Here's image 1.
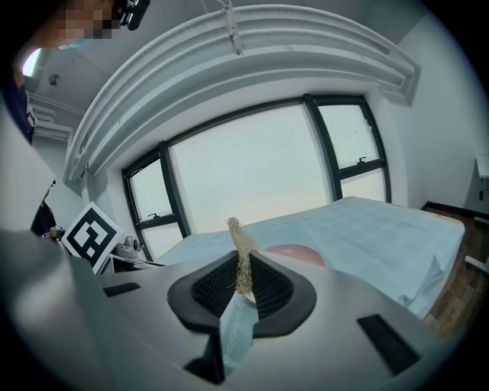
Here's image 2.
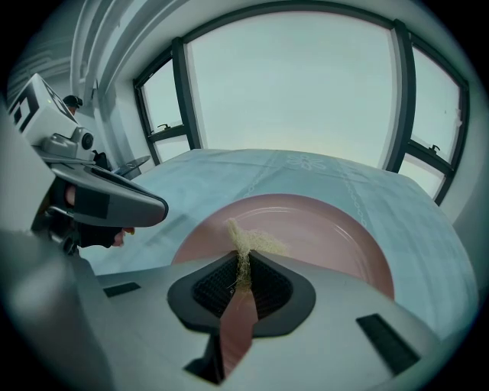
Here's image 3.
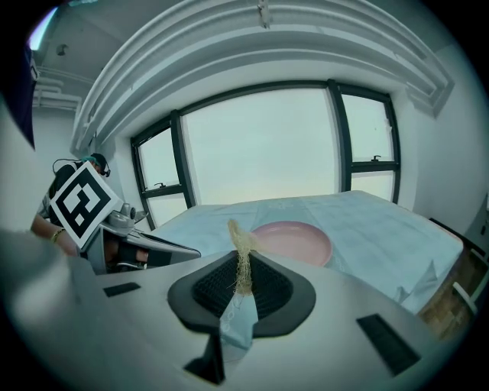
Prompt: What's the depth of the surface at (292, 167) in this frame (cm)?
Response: Approximately 107 cm

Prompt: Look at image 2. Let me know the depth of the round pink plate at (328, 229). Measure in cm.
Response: Approximately 15 cm

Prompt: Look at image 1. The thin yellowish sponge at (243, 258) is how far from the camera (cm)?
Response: Approximately 10 cm

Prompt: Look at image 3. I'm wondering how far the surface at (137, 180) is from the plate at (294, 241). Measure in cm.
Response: Approximately 203 cm

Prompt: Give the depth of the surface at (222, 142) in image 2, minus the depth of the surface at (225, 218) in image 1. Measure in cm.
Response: -22 cm

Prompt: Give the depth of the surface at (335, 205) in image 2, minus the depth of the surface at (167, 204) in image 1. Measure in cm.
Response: -107 cm

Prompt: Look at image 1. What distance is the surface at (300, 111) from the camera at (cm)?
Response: Approximately 101 cm

